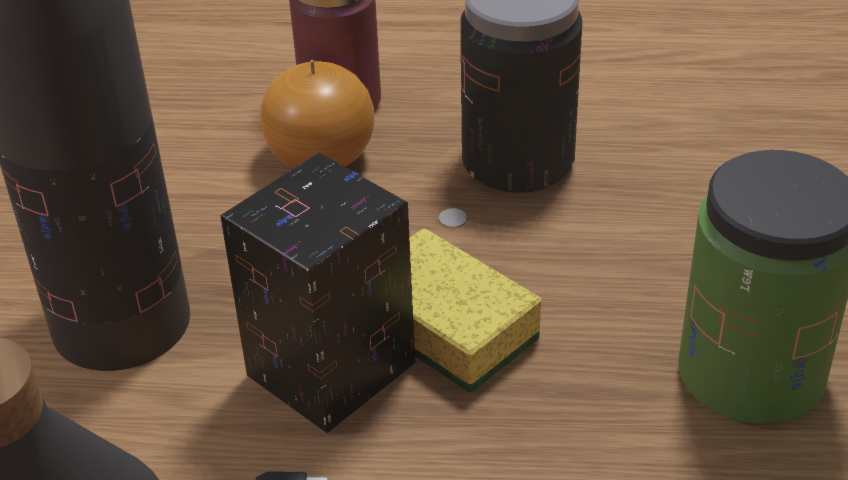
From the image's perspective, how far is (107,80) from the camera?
2.275ft

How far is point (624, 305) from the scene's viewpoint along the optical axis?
84.4 cm

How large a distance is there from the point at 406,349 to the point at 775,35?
1.555ft

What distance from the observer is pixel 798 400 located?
0.750 metres

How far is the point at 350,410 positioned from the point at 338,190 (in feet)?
0.439

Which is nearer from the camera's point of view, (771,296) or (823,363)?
(771,296)

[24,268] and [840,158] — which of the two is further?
[840,158]

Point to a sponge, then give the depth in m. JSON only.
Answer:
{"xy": [467, 313], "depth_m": 0.792}

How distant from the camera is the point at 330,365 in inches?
29.13

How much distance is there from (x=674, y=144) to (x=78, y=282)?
0.446 m

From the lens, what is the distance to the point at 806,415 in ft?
2.524

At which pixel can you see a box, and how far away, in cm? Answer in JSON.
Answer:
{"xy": [322, 288], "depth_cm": 70.2}

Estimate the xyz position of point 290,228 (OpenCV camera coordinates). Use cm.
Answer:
(-7.2, -0.6, 71.2)

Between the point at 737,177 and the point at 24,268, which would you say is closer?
the point at 737,177

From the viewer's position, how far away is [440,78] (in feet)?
3.436

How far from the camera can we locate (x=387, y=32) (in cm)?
110.2

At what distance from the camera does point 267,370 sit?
781 millimetres

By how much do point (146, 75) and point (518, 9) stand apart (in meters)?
0.351

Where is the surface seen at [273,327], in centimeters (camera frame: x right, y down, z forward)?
(-8.5, 4.9, 74.7)
